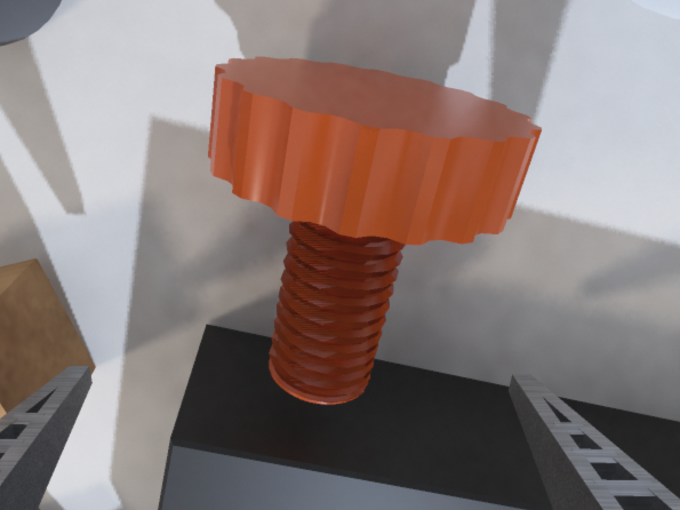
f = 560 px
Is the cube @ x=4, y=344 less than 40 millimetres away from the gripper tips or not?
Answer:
Nope
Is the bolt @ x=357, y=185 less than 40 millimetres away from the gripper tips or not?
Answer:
Nope
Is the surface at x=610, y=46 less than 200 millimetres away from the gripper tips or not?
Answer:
Yep
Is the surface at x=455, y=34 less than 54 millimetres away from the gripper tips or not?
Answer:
Nope
